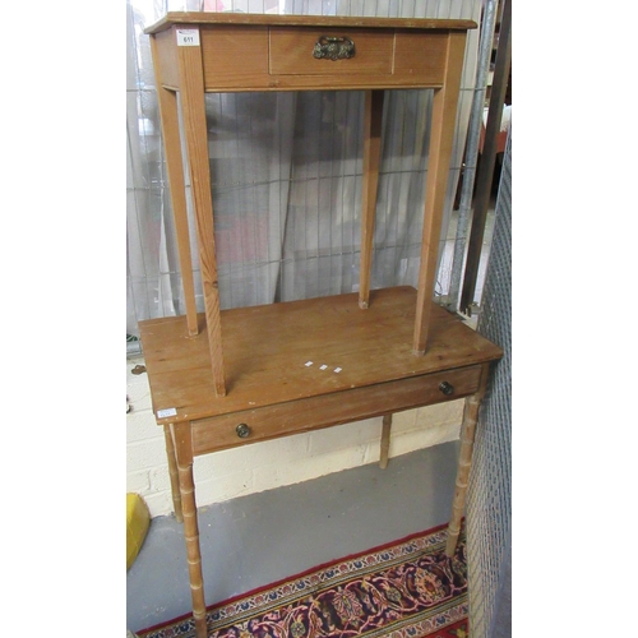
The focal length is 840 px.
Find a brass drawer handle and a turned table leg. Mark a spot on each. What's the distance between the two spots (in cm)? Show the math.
Brass drawer handle: at (333, 49), depth ≈ 199.1 cm
Turned table leg: at (463, 462), depth ≈ 260.5 cm
Gap in the image plane ≈ 115.5 cm
Depth gap = 260.5 - 199.1 = 61.4 cm
Distance = √(gap in the image plane² + depth gap²) = √(115.5² + 61.4²) = 130.8 cm
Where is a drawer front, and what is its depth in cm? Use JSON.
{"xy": [331, 408], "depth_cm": 227.4}
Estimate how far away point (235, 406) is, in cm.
215.1
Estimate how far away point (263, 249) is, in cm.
269.6
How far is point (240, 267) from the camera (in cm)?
269.4
